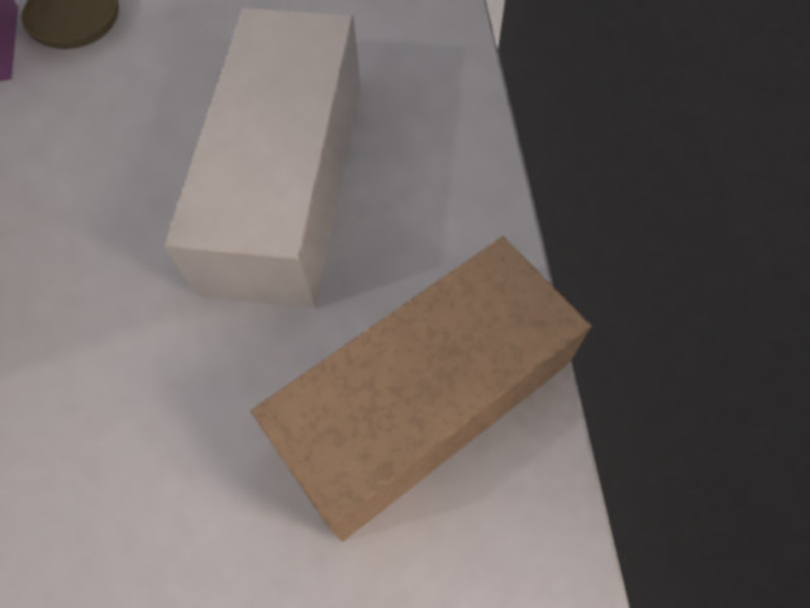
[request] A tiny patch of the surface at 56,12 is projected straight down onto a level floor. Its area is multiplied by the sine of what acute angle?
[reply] 90°.
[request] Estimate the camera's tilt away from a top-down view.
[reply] 26°.
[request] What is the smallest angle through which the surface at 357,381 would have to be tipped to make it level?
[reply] 0°.
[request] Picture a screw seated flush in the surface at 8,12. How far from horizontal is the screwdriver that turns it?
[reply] 0°.
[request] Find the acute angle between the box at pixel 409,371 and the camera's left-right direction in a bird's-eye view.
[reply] 37°.
